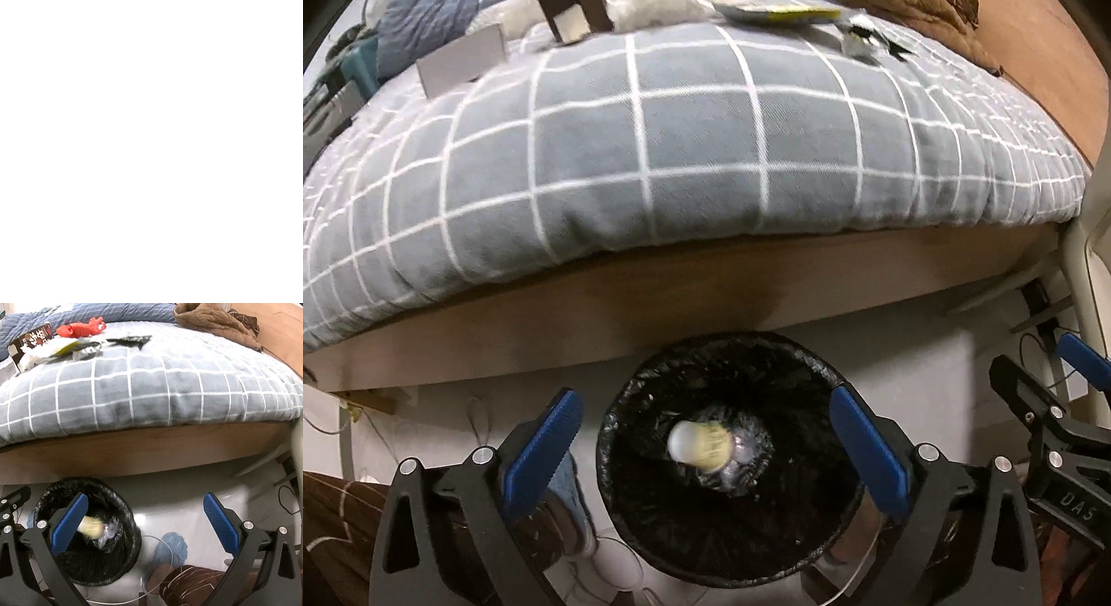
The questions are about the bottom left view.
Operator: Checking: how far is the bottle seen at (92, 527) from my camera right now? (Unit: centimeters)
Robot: 38.5
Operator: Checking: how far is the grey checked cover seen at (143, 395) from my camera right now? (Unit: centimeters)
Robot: 16.4
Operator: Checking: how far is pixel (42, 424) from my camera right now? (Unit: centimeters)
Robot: 14.8
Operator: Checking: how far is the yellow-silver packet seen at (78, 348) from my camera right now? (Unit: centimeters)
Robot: 15.0
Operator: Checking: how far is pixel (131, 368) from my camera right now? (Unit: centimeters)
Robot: 15.9
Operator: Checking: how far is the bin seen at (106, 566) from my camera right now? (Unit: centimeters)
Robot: 28.8
